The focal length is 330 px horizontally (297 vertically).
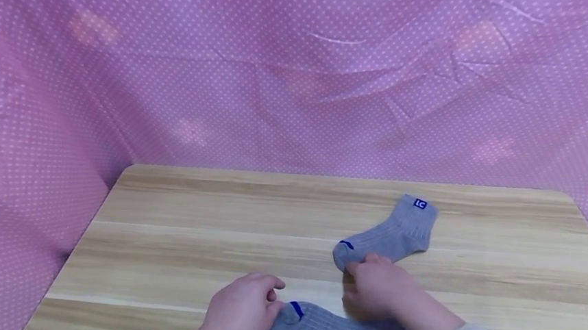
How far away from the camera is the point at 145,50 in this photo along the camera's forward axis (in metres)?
0.56

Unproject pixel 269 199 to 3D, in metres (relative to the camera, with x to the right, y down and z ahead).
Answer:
(-0.053, 0.082, 0.708)

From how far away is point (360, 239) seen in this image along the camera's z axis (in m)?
0.63

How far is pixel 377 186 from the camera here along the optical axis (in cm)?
74.0

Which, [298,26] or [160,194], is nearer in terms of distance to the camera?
[298,26]

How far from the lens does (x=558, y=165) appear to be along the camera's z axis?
672 mm

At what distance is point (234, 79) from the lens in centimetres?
60.6

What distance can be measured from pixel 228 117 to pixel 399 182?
1.347ft

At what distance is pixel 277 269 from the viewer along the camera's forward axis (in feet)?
1.93

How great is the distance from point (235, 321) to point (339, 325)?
0.21 m

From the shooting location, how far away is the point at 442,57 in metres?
0.55

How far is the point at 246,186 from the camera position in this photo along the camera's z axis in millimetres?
739

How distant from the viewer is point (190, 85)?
60.9cm

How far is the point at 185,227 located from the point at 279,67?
15.19 inches

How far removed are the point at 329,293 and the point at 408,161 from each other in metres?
0.35

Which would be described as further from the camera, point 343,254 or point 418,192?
point 418,192

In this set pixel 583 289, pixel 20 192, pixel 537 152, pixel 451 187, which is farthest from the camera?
pixel 451 187

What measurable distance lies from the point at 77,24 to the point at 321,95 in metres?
0.41

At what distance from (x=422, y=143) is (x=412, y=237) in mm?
210

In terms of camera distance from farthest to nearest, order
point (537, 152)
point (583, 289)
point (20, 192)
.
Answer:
1. point (537, 152)
2. point (583, 289)
3. point (20, 192)

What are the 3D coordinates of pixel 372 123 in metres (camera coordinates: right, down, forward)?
(0.154, -0.090, 0.651)

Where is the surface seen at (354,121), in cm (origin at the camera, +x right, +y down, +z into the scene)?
(11.8, -9.4, 65.1)

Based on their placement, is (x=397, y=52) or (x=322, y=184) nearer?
(x=397, y=52)
